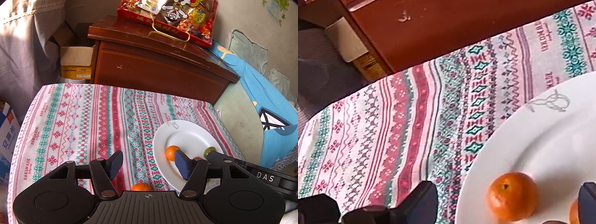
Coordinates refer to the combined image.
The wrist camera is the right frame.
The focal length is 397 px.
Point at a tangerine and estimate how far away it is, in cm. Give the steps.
Pixel: (513, 196)
Opposite edges: (487, 204), (538, 189)
Size in the image = sqrt((538 - 487)^2 + (204 - 189)^2) = 53 px
Real size ≈ 3.5 cm
Distance from the camera = focal length * real size / size in the image = 397 * 3.5 / 53 = 26.2 cm
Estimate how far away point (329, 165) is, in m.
0.408
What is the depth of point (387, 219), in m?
0.093
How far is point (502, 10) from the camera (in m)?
0.404
